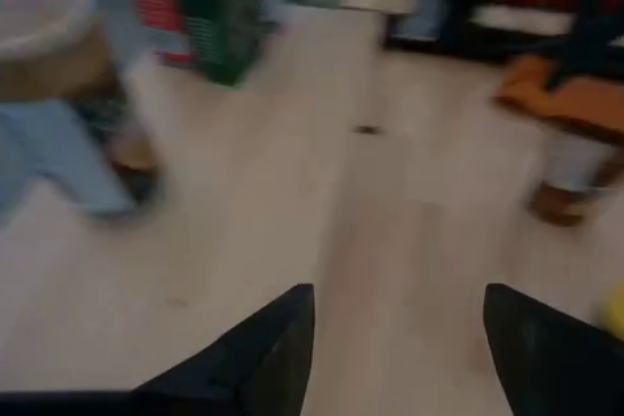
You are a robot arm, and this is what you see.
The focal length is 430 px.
The gripper-frame move from the fingertips to the tan-lidded jar at pixel (x=24, y=38) is 14.9 centimetres left, 7.1 centimetres up and 9.1 centimetres forward.
